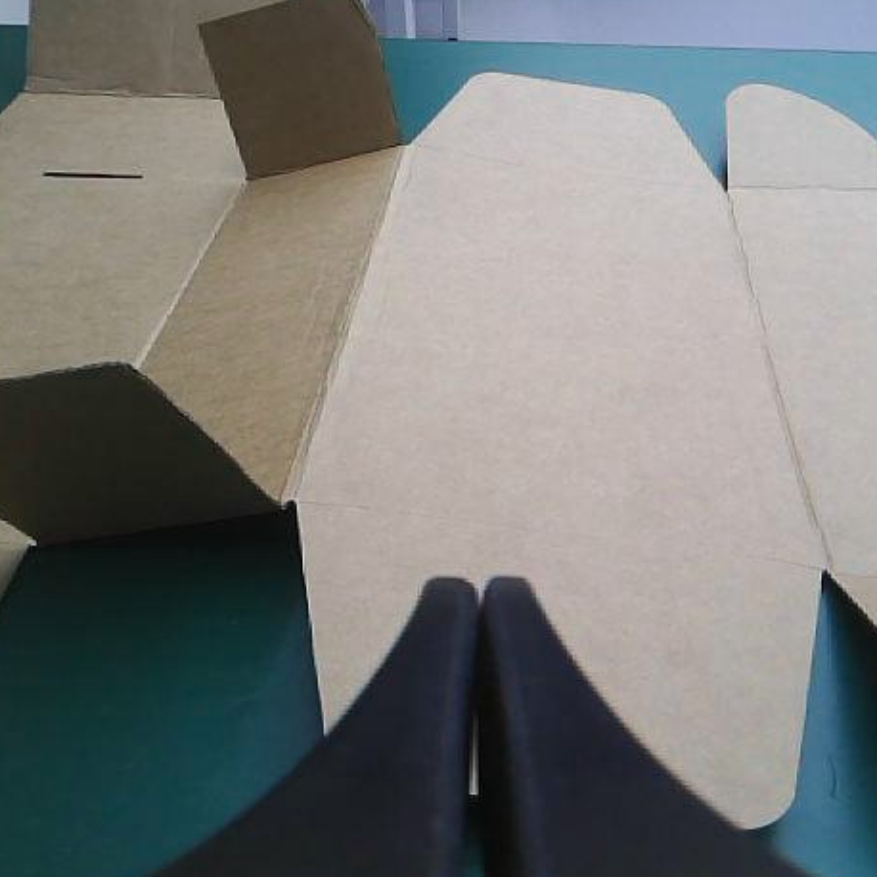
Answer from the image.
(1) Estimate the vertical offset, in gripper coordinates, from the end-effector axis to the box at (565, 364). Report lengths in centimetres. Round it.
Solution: down 5
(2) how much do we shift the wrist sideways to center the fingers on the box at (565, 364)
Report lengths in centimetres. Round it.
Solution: right 4
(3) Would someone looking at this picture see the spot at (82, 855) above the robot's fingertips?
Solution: no
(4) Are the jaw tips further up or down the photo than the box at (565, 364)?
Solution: down
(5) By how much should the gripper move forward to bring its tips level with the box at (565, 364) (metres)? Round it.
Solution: 0.26
